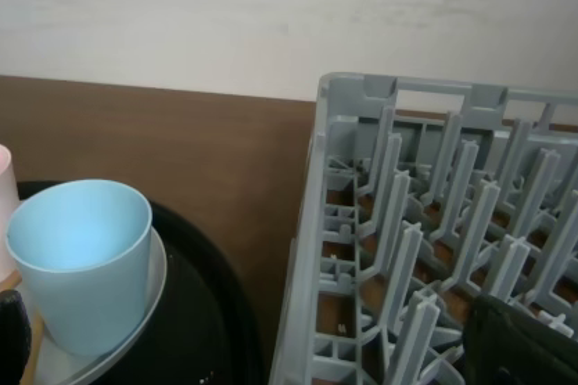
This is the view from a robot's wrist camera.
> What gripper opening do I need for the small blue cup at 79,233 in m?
0.065 meters
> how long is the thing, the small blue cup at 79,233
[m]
0.098 meters
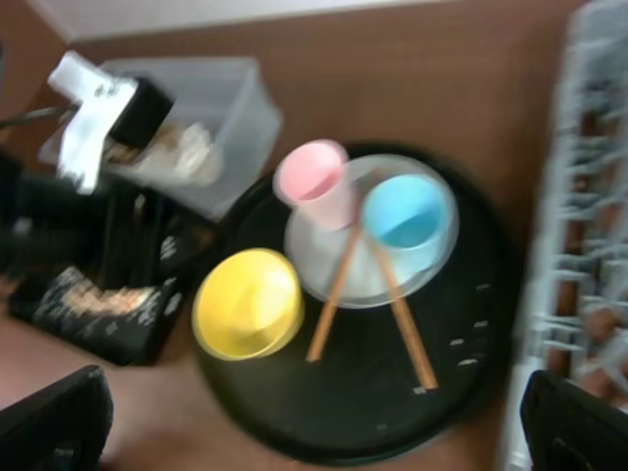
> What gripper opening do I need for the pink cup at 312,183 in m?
0.084 meters
